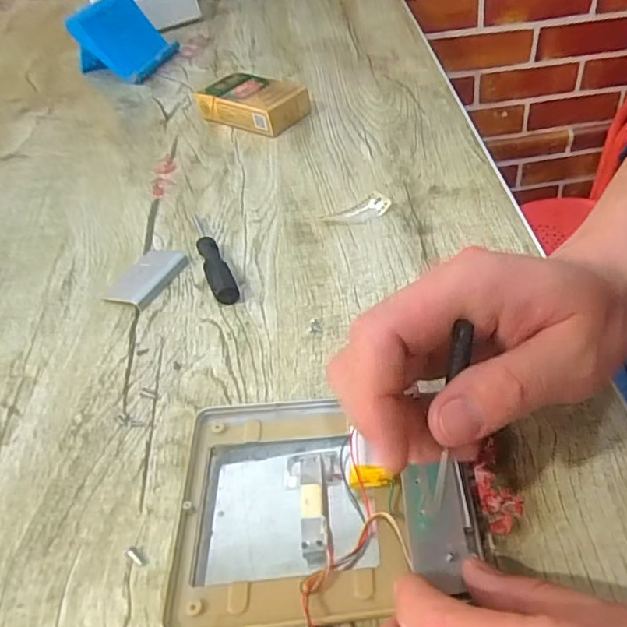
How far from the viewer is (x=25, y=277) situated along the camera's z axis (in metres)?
0.409

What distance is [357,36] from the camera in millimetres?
654

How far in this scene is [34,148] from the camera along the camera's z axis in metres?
0.555

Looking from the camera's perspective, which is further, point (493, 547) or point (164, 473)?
point (164, 473)

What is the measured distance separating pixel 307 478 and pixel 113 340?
6.53 inches

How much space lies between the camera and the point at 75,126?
1.893 feet

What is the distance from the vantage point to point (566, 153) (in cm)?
117.0

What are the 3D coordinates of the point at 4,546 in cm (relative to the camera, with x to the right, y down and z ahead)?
(-13.1, 10.5, 26.3)

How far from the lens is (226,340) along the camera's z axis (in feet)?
1.089

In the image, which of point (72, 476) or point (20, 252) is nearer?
point (72, 476)

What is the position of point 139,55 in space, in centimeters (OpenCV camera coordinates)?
(-17.0, -26.8, 64.7)

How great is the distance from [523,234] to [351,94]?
0.269 metres

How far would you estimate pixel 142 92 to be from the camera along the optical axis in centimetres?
61.6

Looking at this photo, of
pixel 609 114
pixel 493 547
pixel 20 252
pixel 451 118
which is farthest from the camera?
pixel 609 114

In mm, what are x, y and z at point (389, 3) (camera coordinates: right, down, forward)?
(112, -399, 730)

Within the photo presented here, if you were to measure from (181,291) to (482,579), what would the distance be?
0.262 meters

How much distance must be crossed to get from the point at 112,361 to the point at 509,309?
0.239 m

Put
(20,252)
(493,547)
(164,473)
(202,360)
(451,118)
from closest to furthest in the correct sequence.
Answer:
(493,547), (164,473), (202,360), (20,252), (451,118)

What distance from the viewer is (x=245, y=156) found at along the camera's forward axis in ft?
1.612

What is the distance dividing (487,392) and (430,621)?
0.239ft

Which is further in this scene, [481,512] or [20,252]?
[20,252]

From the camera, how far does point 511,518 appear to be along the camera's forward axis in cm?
21.6

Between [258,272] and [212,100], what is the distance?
0.230 m
